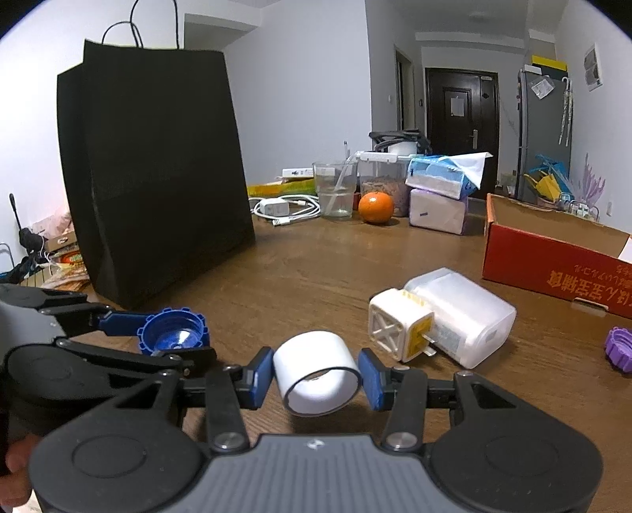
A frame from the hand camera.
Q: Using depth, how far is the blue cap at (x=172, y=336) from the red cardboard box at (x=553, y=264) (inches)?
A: 15in
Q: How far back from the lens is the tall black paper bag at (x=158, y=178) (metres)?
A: 0.30m
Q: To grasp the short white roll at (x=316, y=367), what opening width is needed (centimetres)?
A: 4cm
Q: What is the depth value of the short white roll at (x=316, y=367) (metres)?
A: 0.12m
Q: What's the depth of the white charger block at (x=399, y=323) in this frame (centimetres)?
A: 20cm
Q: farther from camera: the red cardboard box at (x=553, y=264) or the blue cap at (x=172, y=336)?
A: The red cardboard box
